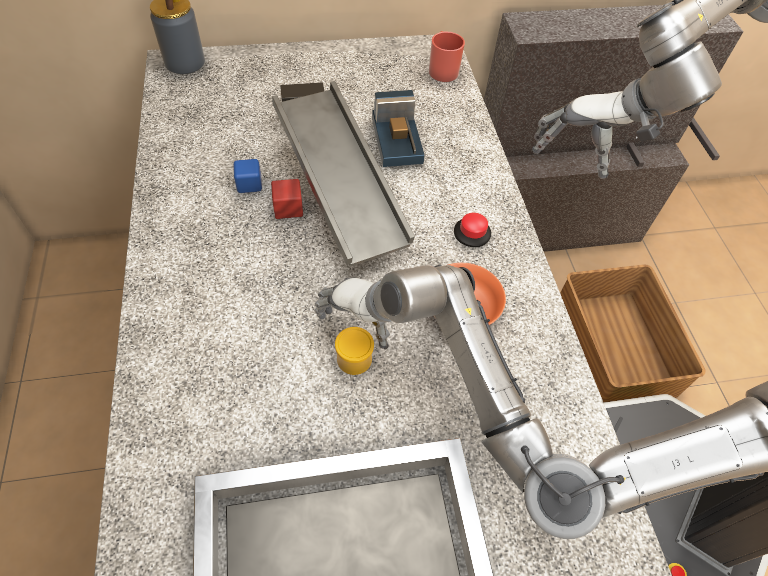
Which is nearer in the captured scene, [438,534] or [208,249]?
[438,534]

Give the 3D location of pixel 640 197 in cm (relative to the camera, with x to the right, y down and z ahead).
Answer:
(93.1, -32.8, 215.9)

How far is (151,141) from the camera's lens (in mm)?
1385

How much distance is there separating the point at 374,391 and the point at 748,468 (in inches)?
22.26

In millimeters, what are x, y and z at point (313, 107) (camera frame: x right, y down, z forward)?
(-152, -389, 1283)

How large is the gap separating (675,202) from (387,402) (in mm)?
2018

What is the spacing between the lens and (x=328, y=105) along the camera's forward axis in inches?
50.80

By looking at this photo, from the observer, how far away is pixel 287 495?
94.3 centimetres

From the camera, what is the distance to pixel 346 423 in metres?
1.015

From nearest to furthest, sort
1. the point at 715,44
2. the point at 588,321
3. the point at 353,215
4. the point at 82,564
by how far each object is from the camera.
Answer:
the point at 353,215 < the point at 82,564 < the point at 715,44 < the point at 588,321

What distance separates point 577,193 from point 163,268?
1.463m

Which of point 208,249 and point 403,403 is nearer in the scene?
point 403,403

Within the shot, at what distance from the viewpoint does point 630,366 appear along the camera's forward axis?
2.065 m

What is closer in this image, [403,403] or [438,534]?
[438,534]

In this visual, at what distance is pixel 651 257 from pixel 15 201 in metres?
2.376

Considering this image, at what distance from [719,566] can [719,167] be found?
5.739 feet

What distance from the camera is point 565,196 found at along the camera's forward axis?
6.842 ft

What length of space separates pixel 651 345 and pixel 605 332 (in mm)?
163

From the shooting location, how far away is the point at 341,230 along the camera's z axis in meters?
1.167

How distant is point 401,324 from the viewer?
3.716 ft

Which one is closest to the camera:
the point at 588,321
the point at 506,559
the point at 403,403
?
the point at 506,559

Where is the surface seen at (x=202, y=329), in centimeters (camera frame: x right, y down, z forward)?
(-33.8, 7.7, 110.7)

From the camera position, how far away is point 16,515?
170.5cm
